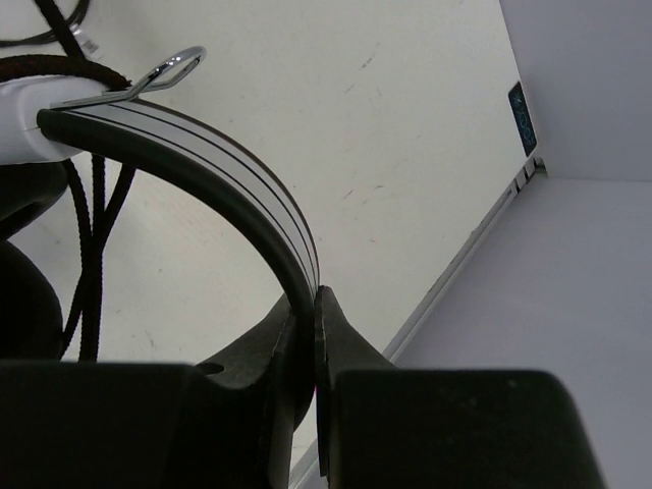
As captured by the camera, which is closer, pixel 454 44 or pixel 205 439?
pixel 205 439

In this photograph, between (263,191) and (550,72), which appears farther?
(550,72)

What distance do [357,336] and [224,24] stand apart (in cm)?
30.8

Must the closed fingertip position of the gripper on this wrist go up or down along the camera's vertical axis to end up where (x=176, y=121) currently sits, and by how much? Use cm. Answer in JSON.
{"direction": "up", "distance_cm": 5.0}

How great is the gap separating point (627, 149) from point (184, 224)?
1.880 feet

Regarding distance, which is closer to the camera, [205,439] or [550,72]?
[205,439]

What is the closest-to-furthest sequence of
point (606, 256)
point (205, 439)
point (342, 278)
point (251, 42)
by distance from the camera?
1. point (205, 439)
2. point (251, 42)
3. point (342, 278)
4. point (606, 256)

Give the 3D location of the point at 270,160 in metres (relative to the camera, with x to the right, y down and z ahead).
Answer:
(-0.050, -0.081, 0.358)

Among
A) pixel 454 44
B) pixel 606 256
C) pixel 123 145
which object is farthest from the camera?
pixel 606 256

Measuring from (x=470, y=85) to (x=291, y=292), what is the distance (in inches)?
18.89

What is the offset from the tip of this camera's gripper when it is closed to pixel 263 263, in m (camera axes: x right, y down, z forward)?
(-0.052, -0.005, 0.224)

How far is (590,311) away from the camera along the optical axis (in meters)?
0.463

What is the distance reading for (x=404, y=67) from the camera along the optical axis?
42.8 cm

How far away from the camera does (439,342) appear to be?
53.5cm

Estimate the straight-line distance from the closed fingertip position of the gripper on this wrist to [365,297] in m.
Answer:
0.314

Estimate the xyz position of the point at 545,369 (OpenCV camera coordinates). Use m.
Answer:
(0.248, 0.134, 0.446)

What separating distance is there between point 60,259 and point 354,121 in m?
0.283

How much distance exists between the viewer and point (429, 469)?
0.030m

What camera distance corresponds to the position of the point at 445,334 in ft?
1.768

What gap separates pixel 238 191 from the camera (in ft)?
0.332

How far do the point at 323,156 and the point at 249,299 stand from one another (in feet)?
0.506

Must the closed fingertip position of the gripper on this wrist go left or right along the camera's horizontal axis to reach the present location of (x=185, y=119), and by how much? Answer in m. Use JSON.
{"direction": "left", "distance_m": 0.031}

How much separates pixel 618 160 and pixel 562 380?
330 mm

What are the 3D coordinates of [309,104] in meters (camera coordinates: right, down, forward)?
(-0.016, -0.136, 0.369)

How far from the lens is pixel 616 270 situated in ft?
1.575

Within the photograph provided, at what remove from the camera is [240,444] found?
0.053 metres

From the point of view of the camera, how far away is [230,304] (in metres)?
0.361
